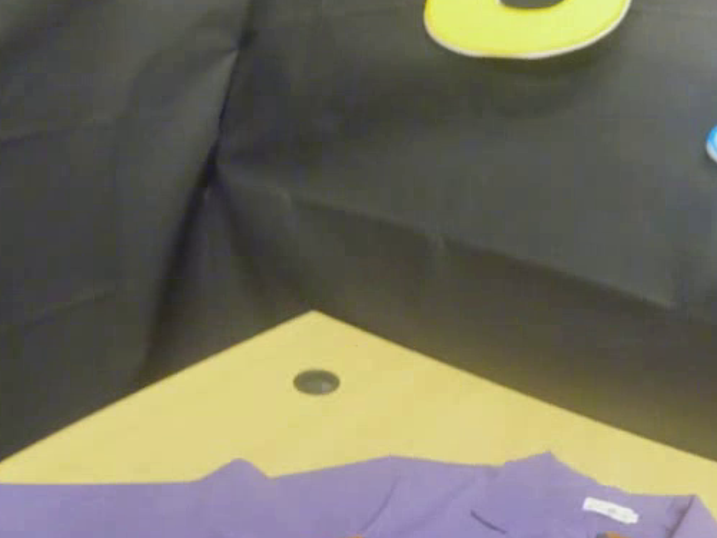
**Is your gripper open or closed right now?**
Can't tell; it's not clearly visible

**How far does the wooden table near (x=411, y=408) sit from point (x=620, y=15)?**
About 53.7 centimeters.

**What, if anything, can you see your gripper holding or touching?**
I can't see my gripper clearly in this view, so I can't tell whether it is holding or touching anything.

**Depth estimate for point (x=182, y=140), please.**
About 80.0 centimeters.

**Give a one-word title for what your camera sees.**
Corner

